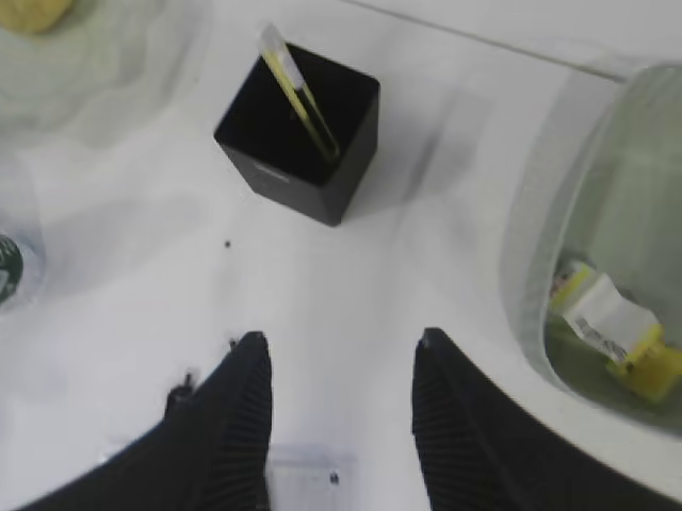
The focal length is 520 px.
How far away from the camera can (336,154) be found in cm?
29.7

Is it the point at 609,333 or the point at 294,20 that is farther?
the point at 294,20

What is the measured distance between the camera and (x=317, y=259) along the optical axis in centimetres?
38.0

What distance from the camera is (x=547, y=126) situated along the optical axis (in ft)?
1.276

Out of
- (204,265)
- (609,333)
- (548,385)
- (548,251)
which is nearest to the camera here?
(548,251)

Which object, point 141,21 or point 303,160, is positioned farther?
point 141,21

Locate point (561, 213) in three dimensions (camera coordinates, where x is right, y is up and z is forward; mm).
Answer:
(124, 13, 300)

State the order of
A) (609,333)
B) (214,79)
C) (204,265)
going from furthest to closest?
(214,79), (204,265), (609,333)

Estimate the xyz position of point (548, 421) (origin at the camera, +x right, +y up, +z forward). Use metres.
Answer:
(0.135, -0.122, 0.347)

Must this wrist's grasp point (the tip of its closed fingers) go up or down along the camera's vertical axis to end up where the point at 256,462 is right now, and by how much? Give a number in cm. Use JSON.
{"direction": "down", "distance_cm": 1.9}

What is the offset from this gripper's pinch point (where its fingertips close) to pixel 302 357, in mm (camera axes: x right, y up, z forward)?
(-27, -60, 244)

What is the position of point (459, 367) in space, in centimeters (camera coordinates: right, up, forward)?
(2.2, -2.4, 9.7)

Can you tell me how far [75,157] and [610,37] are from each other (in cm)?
42.1

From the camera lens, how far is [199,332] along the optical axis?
37.4cm

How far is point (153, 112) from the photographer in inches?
16.40

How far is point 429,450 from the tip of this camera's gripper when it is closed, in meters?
0.031

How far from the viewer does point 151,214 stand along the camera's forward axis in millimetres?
397

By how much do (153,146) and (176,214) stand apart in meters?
0.060

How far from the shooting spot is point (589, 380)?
1.123ft

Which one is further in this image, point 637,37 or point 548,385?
point 637,37

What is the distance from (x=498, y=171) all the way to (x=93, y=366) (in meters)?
0.323

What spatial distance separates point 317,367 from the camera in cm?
36.3

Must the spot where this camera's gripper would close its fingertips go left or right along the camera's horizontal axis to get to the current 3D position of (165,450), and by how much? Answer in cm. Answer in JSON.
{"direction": "left", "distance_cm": 2.3}

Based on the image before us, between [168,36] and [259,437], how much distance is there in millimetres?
405

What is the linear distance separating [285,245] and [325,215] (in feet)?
0.160

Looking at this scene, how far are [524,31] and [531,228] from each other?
0.513 feet

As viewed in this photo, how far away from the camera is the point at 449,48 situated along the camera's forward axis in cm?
40.9
